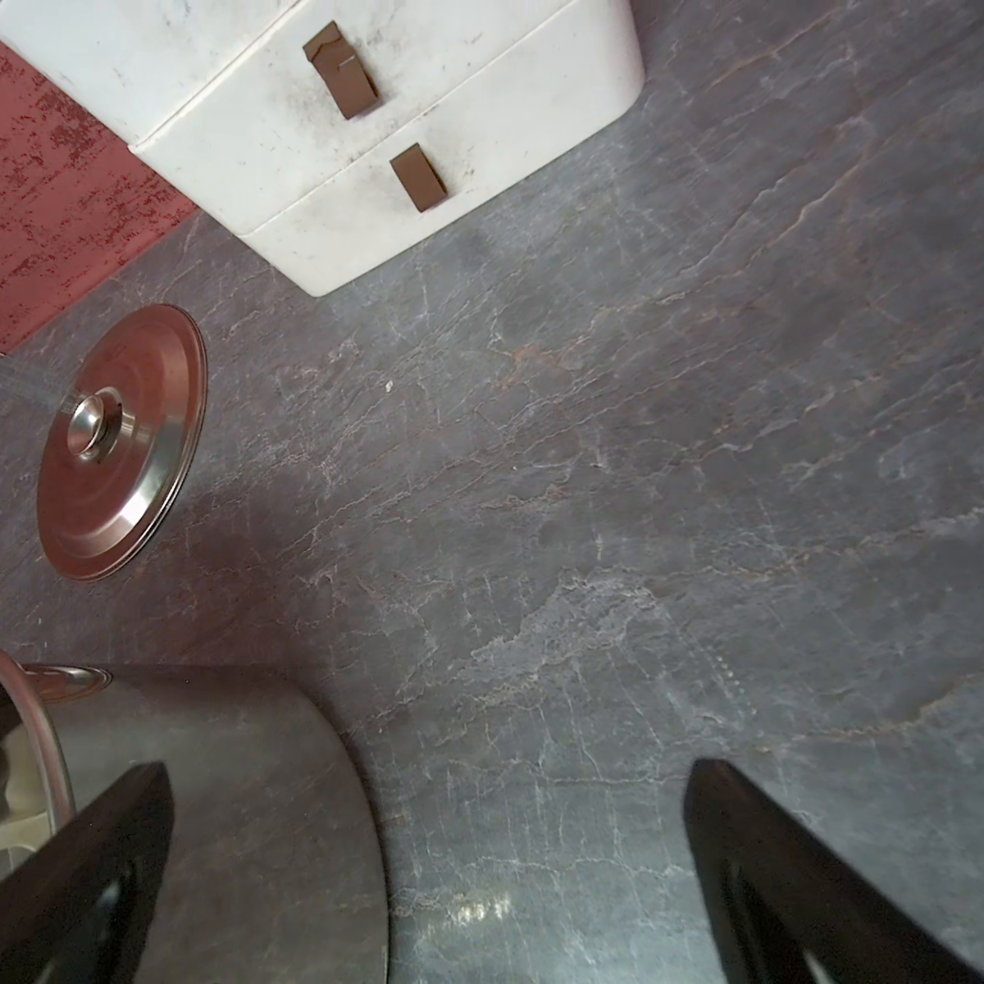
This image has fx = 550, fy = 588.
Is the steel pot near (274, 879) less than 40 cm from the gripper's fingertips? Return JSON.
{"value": true}

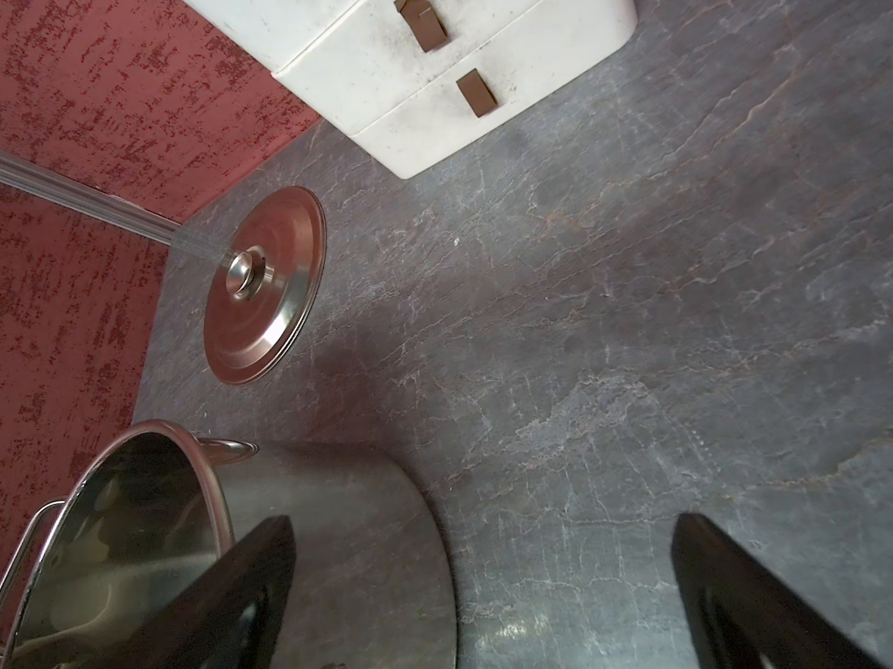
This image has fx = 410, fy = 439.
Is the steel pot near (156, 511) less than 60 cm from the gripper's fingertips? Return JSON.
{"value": true}

